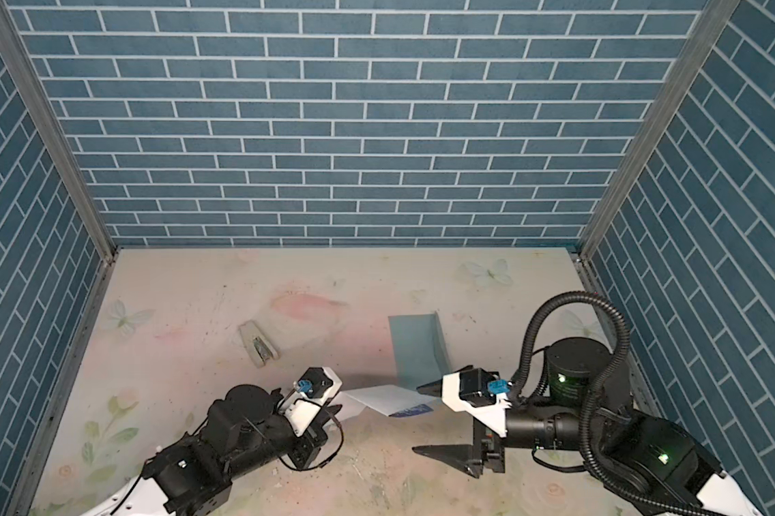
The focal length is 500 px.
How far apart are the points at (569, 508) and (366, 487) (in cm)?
34.5
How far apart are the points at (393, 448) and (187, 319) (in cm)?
52.1
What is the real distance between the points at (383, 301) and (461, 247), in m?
0.297
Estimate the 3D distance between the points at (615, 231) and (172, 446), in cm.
108.5
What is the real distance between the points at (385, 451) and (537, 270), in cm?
61.9
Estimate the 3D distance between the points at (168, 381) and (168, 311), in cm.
18.4
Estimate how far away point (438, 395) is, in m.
0.632
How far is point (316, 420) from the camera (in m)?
0.653
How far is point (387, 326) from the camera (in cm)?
108.6
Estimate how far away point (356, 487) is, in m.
0.873
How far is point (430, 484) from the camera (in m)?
0.876
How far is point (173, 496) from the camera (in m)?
0.542
